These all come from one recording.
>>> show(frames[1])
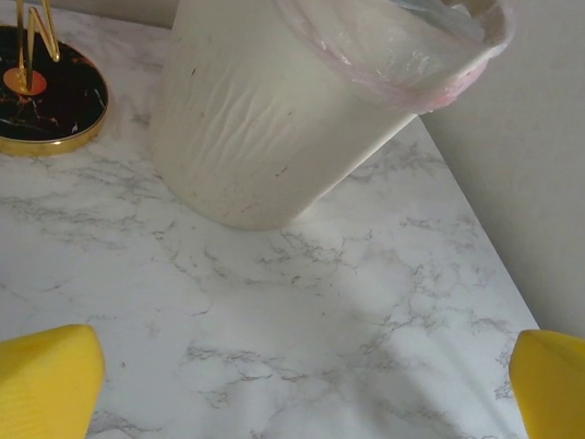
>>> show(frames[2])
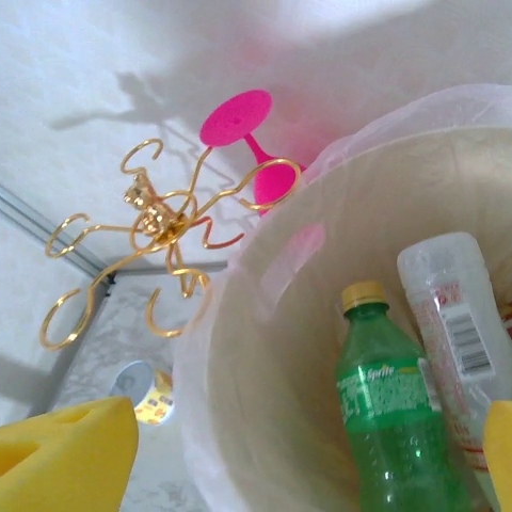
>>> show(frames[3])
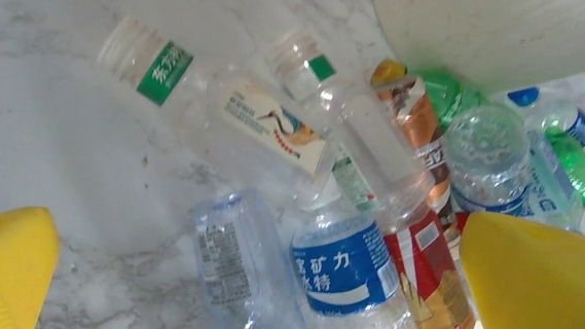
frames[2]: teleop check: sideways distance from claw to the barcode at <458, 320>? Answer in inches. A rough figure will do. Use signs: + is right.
4
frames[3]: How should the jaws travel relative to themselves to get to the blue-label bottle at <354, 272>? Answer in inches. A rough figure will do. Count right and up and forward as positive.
(2, -6, 4)
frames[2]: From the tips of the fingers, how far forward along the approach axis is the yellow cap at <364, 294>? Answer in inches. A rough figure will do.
7
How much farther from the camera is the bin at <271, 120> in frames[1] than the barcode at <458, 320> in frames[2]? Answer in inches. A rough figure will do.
3
